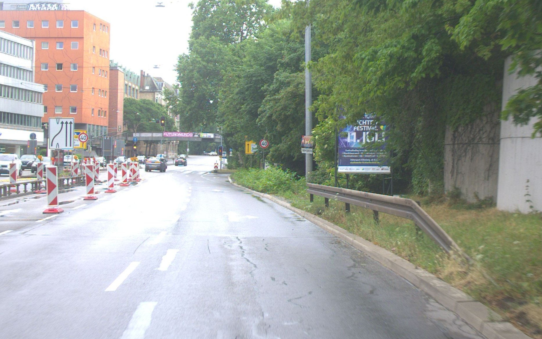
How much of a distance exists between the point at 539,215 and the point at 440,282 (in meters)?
5.88

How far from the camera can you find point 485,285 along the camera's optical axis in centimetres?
1038

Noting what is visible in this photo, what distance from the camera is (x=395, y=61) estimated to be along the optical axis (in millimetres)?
18226

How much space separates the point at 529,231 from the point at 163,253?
17.9ft

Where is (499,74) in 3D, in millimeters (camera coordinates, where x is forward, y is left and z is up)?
(21478, -4913, 2038)

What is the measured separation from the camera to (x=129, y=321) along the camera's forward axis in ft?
30.1

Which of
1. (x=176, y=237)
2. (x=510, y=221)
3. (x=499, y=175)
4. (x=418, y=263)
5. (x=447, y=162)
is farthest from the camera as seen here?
(x=447, y=162)

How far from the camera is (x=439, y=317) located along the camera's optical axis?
9.47 m

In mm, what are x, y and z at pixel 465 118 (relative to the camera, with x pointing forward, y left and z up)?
(21950, -4269, 1122)

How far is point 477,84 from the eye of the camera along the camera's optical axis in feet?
70.2

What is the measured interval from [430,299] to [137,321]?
339 cm

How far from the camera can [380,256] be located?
15339mm

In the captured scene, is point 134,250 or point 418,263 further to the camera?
point 134,250

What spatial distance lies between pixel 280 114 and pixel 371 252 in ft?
138

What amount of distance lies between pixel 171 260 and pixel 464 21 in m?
7.92

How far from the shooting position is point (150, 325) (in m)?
9.08

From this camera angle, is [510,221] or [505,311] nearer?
[505,311]

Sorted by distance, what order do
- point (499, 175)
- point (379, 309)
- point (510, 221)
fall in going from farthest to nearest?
point (499, 175)
point (510, 221)
point (379, 309)

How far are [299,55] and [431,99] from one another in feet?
114

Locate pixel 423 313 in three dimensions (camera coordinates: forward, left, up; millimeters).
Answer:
(9807, -1493, -1399)

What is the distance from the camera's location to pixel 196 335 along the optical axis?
27.4ft

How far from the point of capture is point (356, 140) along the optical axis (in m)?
33.4

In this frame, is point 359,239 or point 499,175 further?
point 499,175
